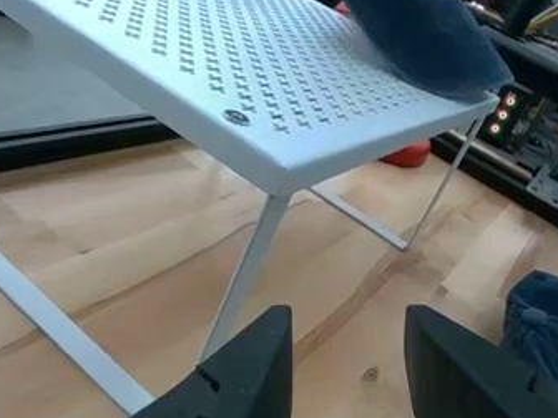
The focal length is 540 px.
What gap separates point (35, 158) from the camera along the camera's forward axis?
396 mm

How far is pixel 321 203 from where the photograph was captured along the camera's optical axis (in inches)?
19.90

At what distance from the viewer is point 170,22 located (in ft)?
0.83

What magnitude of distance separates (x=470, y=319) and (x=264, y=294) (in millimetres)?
173

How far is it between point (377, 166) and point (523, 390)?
0.58 metres

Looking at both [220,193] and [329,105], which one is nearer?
[329,105]

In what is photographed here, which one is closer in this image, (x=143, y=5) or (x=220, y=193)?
(x=143, y=5)

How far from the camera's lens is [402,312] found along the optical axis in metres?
0.39

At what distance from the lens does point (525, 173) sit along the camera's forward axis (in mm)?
739

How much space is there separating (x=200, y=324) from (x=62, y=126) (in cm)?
21.1

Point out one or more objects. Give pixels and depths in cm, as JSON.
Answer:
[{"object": "stand", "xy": [183, 45], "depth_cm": 23.1}]

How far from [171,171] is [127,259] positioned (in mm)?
130

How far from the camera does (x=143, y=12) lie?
0.818 feet

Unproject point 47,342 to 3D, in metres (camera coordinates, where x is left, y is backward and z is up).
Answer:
(0.115, -0.268, -0.066)

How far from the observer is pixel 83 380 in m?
0.26

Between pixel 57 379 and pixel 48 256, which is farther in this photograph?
pixel 48 256

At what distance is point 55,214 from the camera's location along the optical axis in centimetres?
35.8

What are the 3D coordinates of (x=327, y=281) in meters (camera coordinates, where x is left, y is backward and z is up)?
(-0.036, -0.396, -0.054)
